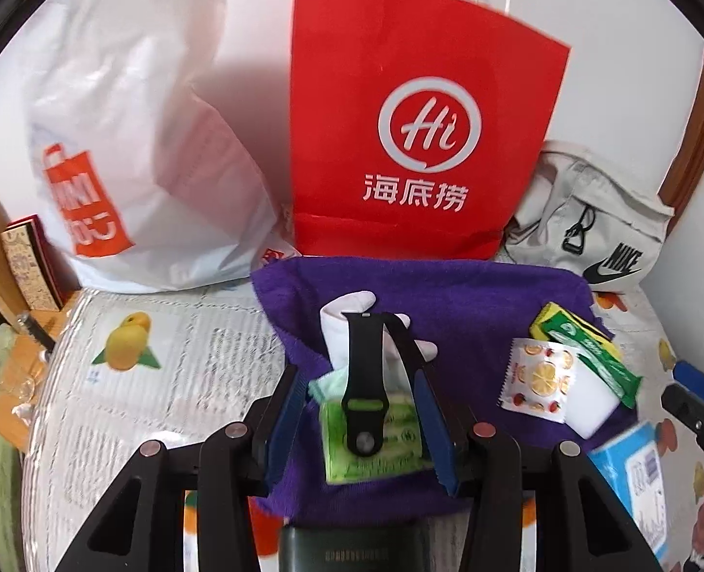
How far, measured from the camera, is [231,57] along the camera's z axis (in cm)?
23.8

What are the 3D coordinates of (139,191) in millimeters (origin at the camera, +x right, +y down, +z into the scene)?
(-138, -63, 152)

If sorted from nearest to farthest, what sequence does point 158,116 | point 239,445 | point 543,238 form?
1. point 239,445
2. point 158,116
3. point 543,238

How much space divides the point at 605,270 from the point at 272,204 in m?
0.424

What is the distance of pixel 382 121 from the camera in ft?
0.691

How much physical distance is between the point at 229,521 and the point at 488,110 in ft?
0.923

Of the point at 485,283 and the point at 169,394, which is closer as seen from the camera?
the point at 169,394

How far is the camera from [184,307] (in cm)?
25.7

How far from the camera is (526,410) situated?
8.06 inches

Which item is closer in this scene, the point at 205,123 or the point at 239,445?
the point at 239,445

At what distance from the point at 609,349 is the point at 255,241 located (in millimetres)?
372

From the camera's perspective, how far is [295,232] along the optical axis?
30.6 cm

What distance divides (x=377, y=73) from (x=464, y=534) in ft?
1.136

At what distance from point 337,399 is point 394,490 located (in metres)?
0.071

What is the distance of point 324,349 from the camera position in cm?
22.8

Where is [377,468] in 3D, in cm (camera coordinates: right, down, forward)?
(1.4, 10.8, 15.4)

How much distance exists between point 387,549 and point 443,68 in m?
0.306

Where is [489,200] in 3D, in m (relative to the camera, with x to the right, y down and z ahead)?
(0.134, -0.085, 0.261)

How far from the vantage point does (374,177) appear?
250 millimetres

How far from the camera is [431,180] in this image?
24.8 cm

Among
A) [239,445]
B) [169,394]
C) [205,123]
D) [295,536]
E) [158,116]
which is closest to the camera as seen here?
[239,445]

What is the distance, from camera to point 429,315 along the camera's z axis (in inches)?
10.86

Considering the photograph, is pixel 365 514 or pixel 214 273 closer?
pixel 365 514
